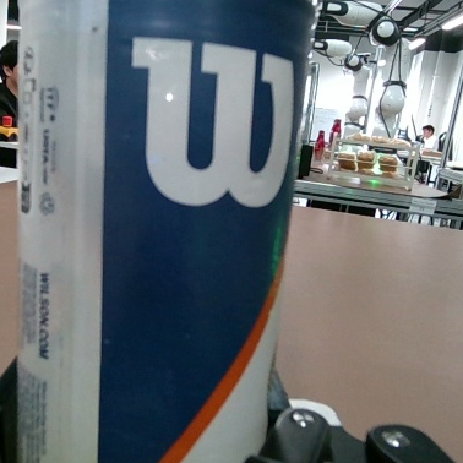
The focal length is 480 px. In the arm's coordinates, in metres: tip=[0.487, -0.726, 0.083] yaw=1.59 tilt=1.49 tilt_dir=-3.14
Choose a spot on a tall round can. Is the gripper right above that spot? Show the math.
Tall round can: pixel (159, 214)
Spot straight below the gripper: below the image
Gap right in the image: about 0.000 m
Gap up in the image: about -0.071 m (measured parallel to the ground, though from here the point appears above the landing spot)
Image right, in the arm's axes = (cos(yaw), sin(yaw)) = (cos(1.59), sin(1.59)) = (-0.019, 1.000)
Image up, in the arm's axes = (-sin(yaw), cos(yaw)) = (-1.000, -0.019)
Move = gap right * image right + gap up * image up = 0.000 * (-0.019, 1.000) + (-0.071) * (-1.000, -0.019) = (0.071, 0.001) m
Target = tip + move = (0.487, -0.726) + (0.071, 0.001) = (0.558, -0.725) m
Distance to move = sqrt(0.071^2 + 0.001^2) = 0.071 m
Lined up (within 0.02 m)? 0.071 >= 0.02, so no
